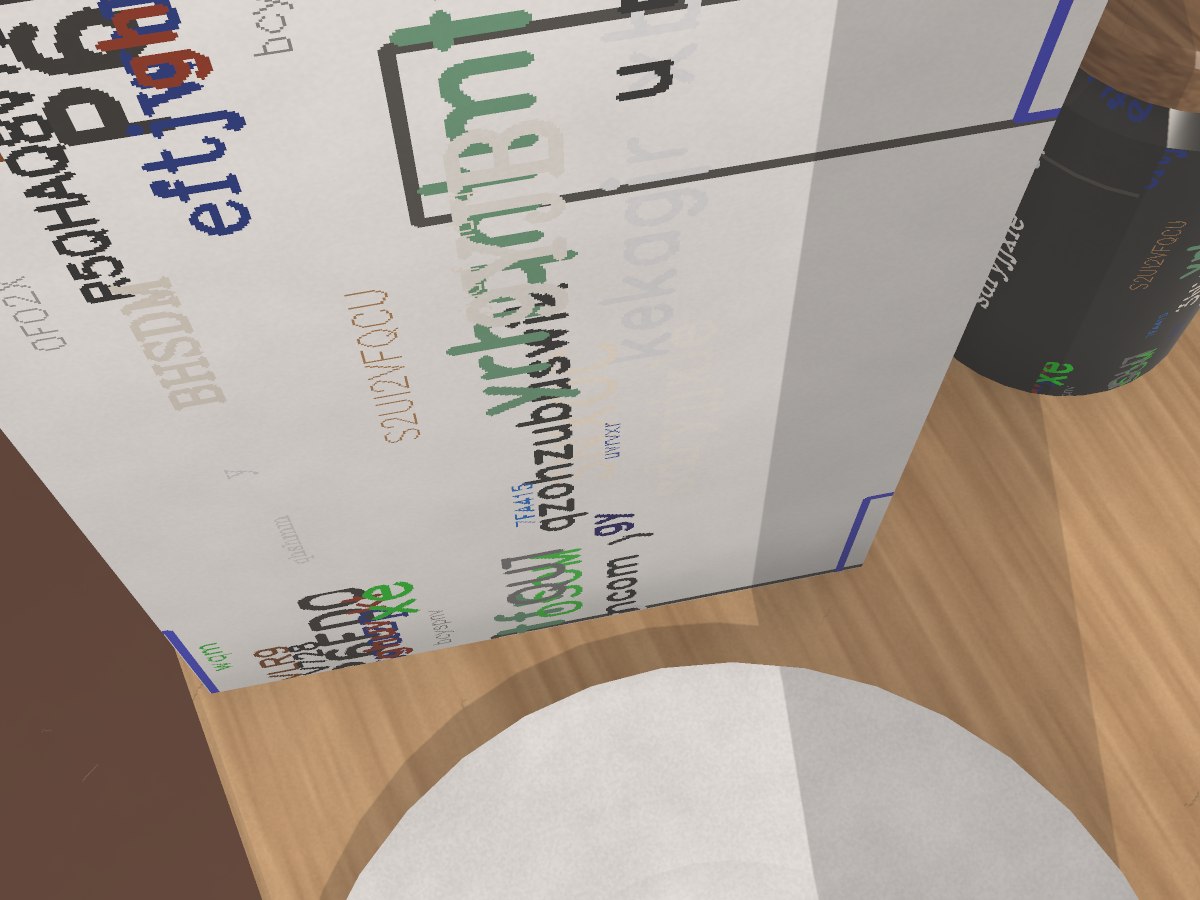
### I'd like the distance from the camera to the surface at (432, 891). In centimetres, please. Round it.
30 centimeters.

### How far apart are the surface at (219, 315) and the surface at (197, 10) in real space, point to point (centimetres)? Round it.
I get 6 centimeters.

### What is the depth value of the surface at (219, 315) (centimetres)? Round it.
Somewhere near 20 centimeters.

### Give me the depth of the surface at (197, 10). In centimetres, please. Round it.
About 15 centimeters.

